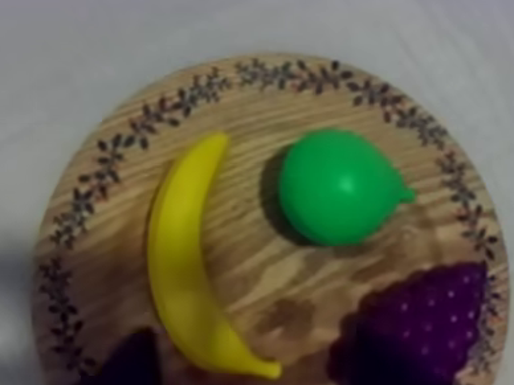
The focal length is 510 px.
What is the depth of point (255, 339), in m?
0.329
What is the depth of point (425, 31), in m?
0.368
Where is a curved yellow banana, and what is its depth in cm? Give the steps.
Position in the image: (182, 266)
Edge pixels: (177, 159), (226, 371)
Size in pixels = sqrt((226 - 177)^2 + (371 - 159)^2) = 218 px
Actual size ≈ 13.3 cm
Depth = focal length * actual size / size in pixels = 510 * 13.3 / 218 = 31.1 cm
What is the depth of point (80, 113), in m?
0.333
